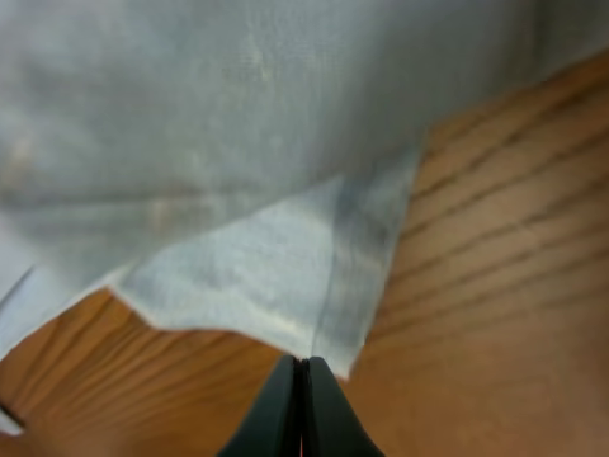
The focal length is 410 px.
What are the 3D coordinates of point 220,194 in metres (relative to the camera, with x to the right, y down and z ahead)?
(-0.028, -0.011, 0.134)

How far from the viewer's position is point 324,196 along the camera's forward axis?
0.399 feet

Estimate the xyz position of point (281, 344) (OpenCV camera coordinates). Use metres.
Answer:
(-0.009, 0.046, 0.165)

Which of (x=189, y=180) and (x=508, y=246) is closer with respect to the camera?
(x=508, y=246)

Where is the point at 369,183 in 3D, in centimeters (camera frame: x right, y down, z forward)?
(1.8, -1.3, 11.5)

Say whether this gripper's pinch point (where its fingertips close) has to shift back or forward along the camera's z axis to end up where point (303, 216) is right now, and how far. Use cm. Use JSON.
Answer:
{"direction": "forward", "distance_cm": 3.3}

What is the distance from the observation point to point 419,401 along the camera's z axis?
161mm

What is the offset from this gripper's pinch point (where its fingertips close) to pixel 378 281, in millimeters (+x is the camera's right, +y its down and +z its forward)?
(25, -18, 38)

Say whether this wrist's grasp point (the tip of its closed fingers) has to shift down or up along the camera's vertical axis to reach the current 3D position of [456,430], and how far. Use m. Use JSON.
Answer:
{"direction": "down", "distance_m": 0.046}

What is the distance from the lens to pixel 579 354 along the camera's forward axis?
12.5 cm

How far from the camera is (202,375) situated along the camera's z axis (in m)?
0.202

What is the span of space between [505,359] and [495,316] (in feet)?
0.063

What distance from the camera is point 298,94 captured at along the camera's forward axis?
107 millimetres

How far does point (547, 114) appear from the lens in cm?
9.1

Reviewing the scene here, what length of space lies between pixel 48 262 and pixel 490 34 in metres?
0.197

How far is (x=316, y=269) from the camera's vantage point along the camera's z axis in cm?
13.8

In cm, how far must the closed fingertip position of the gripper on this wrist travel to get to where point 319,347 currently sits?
6.5

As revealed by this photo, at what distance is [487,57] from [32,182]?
0.164 m

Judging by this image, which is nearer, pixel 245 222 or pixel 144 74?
pixel 144 74

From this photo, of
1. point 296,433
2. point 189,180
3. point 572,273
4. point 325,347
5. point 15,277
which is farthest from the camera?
point 15,277

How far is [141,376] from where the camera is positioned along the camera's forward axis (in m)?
0.223

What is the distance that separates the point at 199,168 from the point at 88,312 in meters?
0.121

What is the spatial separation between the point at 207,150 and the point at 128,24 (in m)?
0.039

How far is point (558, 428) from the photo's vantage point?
14.5 cm

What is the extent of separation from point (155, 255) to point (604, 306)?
0.150m

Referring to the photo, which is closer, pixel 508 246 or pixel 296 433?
pixel 296 433

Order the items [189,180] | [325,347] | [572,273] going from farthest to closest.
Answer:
[325,347] > [189,180] > [572,273]
